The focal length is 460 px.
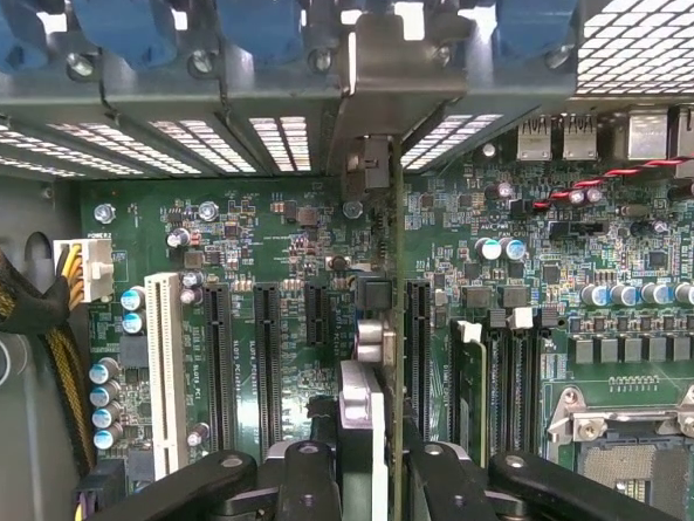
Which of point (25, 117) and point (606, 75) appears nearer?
point (25, 117)

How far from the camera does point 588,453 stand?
0.199m

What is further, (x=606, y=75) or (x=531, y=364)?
(x=531, y=364)

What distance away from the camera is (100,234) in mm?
184

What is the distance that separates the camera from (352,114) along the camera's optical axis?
3.62 inches

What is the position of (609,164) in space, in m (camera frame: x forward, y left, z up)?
(0.185, -0.104, 0.038)

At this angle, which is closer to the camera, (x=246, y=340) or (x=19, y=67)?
(x=19, y=67)

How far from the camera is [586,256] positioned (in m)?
0.196

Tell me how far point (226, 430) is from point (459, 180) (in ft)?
0.466

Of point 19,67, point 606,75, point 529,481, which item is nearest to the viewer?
point 19,67

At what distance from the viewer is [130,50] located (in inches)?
2.75

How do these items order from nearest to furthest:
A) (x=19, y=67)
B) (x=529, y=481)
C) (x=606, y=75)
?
(x=19, y=67)
(x=529, y=481)
(x=606, y=75)

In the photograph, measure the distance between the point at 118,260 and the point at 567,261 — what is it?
18.6cm

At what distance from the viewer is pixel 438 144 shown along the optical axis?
0.404ft

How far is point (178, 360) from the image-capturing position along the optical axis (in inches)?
7.24

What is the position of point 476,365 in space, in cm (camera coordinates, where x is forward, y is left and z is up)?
(17.6, -4.9, -4.0)

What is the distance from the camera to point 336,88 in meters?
0.080

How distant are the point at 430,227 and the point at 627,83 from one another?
8.2 centimetres

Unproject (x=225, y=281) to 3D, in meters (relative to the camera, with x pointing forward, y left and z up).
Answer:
(0.188, 0.050, -0.009)

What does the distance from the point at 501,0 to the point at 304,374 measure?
6.15 inches

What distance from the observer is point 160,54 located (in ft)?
0.239

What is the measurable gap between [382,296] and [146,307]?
0.323ft

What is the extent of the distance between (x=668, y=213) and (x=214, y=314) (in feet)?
0.640
